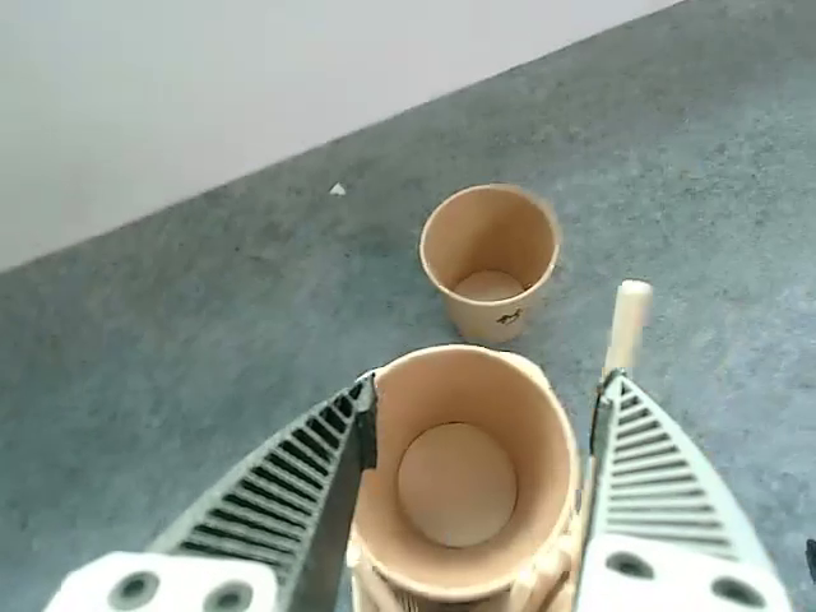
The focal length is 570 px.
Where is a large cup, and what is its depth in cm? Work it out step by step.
Position in the image: (491, 239)
Opposite edges: (453, 319), (518, 188)
Span in the image = √((518 − 453)² + (319 − 188)²) = 146 px
True span ≈ 8.8 cm
Distance from the camera = focal length × true span ÷ span in the image = 570 × 8.8 ÷ 146 = 34.4 cm
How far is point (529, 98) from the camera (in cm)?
47.3
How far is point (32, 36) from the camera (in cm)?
34.1
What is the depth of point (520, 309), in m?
0.331
